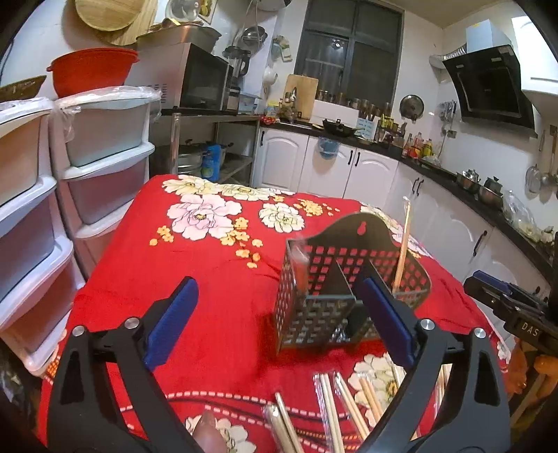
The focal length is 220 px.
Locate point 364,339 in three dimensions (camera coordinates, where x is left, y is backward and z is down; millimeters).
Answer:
(-120, -249, 163)

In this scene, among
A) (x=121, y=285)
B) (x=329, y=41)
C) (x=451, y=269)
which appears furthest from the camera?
(x=329, y=41)

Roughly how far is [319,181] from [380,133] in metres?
0.93

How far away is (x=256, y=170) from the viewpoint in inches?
73.24

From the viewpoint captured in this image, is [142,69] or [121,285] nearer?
[121,285]

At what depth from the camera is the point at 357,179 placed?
176.0 centimetres

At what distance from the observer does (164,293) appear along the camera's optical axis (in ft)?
0.86

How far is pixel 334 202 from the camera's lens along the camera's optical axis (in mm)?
647

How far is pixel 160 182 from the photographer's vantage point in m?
0.52

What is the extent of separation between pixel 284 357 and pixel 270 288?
0.12 m

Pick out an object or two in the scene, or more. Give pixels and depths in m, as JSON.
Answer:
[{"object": "dark perforated metal utensil holder", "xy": [344, 289], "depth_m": 0.211}, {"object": "red flowered tablecloth", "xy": [216, 296], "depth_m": 0.284}]

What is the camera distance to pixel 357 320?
0.23 m

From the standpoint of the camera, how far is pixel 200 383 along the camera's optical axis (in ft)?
0.56

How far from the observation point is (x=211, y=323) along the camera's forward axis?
24.3 centimetres

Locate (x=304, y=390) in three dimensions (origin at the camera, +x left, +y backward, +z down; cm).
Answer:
(-2.9, -18.3, 18.6)

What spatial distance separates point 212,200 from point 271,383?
0.41m

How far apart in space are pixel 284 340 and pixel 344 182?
174.0 cm

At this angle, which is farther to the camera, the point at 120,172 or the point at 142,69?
the point at 142,69
